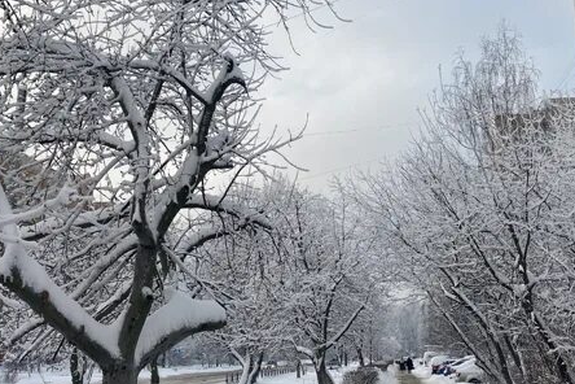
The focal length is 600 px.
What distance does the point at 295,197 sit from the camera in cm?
1725

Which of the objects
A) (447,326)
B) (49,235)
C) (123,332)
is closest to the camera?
(49,235)

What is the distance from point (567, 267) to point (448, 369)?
38.8 m

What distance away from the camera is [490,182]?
12.7 m

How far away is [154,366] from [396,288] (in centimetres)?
865

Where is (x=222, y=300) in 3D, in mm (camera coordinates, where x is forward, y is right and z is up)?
(7152, -765, -1270)

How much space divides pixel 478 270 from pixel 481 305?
188 cm

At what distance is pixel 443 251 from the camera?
47.8 ft

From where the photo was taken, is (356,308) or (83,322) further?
(356,308)

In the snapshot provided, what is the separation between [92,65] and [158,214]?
151 cm

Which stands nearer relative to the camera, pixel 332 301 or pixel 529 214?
pixel 529 214

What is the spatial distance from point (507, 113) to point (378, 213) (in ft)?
15.4

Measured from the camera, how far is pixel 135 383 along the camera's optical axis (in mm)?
5723

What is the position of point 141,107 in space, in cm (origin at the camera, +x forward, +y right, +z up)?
(632, -152, 89)

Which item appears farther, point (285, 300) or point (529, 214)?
point (285, 300)

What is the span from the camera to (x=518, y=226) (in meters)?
11.6

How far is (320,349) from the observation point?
21.0m

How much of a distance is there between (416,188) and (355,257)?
7.20 metres

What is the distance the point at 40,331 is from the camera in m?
7.56

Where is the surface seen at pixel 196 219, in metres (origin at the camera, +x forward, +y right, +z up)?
(7.31, -1.10, -0.33)

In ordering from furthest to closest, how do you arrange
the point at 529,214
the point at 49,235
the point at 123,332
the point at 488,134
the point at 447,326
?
the point at 447,326 → the point at 488,134 → the point at 529,214 → the point at 123,332 → the point at 49,235

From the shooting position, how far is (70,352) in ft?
31.3

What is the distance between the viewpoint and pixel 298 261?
2008 cm
